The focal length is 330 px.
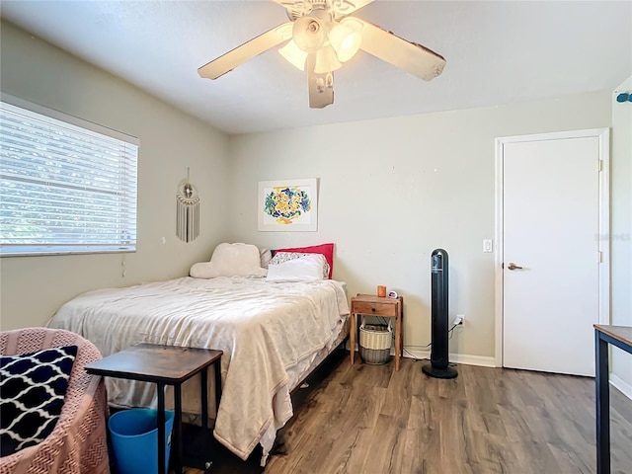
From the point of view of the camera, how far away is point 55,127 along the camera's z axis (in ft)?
7.25

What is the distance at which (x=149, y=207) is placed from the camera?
2.95 meters

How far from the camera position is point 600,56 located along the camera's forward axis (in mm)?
2244

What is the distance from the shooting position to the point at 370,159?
3490 millimetres

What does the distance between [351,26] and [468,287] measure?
2528 millimetres

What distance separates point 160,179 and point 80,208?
803mm

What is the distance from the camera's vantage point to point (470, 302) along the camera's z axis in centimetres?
313

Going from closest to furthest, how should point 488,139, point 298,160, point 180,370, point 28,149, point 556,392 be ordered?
point 180,370 < point 28,149 < point 556,392 < point 488,139 < point 298,160

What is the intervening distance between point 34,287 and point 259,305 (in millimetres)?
1427

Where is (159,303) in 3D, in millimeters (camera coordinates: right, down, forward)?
(-966, 412, 2051)

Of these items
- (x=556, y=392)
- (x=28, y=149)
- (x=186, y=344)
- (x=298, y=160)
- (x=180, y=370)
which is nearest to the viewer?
(x=180, y=370)

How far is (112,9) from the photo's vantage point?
180 centimetres

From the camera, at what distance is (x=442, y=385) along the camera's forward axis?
2.64 meters

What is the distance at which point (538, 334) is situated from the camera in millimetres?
2930

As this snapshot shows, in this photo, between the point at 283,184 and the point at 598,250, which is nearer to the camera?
the point at 598,250

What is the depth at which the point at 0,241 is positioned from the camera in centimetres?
192

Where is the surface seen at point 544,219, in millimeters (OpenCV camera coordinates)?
(2015, -152, 2928)

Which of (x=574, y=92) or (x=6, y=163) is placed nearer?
(x=6, y=163)

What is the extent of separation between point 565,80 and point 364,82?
1.55m

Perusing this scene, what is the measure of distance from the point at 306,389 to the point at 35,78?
2.78 metres

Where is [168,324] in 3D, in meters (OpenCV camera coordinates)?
(-0.78, 0.46, 1.75)

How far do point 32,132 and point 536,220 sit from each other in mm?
3873

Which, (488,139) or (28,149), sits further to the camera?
(488,139)
